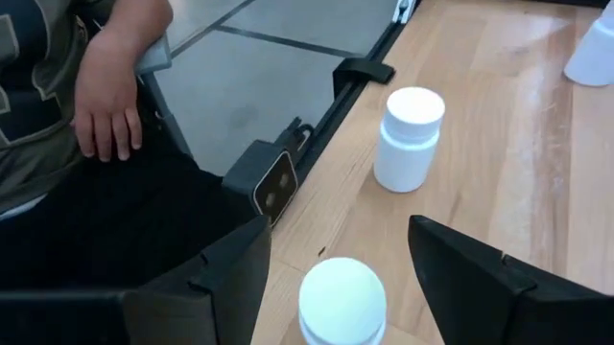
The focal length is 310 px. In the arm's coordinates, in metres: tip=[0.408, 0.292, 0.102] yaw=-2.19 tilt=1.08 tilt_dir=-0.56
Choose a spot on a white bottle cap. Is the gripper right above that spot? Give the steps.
White bottle cap: at (342, 293)
Where the gripper would land: (340, 263)
Gap right in the image ≈ 0.000 m
Gap up in the image ≈ -0.012 m
Image right, in the arm's axes = (cos(yaw), sin(yaw)) = (cos(-2.19), sin(-2.19)) = (-0.580, -0.814)
Image up, in the arm's axes = (-sin(yaw), cos(yaw)) = (0.814, -0.580)
Move = gap right * image right + gap up * image up = 0.000 * (-0.580, -0.814) + (-0.012) * (0.814, -0.580) = (-0.010, 0.007) m
Goal = tip + move = (0.408, 0.292) + (-0.010, 0.007) = (0.398, 0.299) m
Length of the move = sqrt((-0.010)^2 + 0.007^2) = 0.012 m
Lined up (within 0.02 m)? 0.012 < 0.02, so yes
